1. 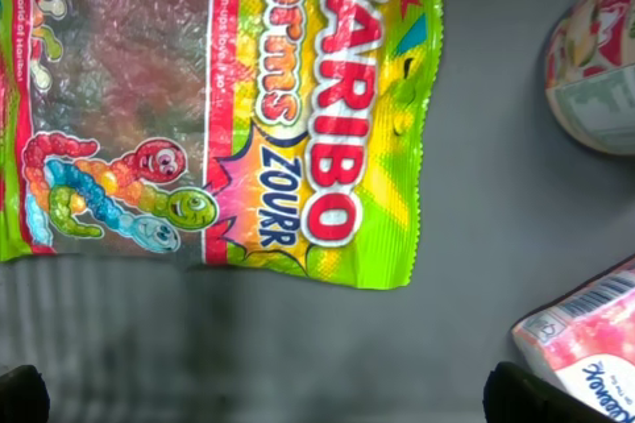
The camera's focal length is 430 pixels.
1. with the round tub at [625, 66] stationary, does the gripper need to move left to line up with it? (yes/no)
No
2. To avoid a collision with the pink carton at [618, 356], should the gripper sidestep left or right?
Left
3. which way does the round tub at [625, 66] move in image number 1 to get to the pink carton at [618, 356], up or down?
Down
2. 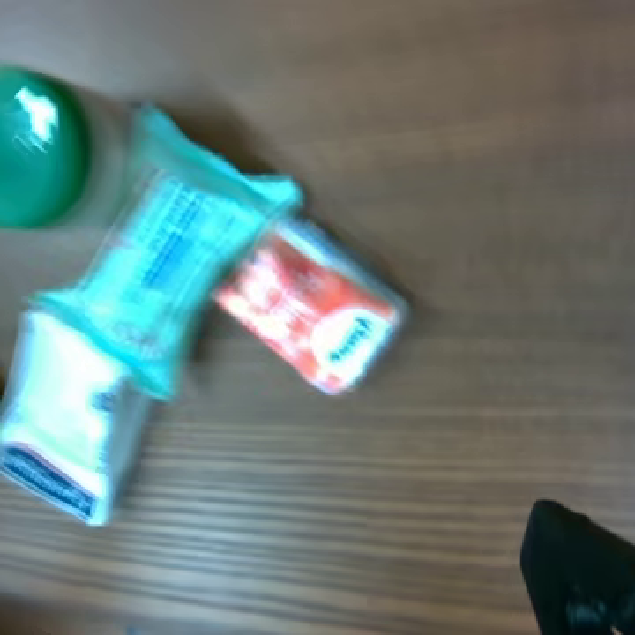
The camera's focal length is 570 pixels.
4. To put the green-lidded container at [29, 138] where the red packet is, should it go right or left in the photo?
Right
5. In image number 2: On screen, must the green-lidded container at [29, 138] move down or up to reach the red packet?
Down
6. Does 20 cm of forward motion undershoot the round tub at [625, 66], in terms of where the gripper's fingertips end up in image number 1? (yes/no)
No
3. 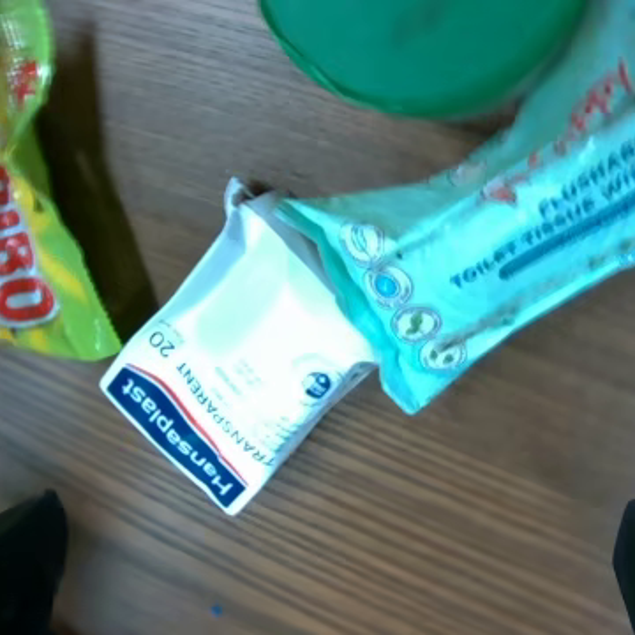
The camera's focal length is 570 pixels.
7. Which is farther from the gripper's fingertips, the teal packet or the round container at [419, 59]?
The teal packet
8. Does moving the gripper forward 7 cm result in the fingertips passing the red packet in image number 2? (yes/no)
No
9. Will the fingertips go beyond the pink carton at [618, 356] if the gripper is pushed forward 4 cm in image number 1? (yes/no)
No
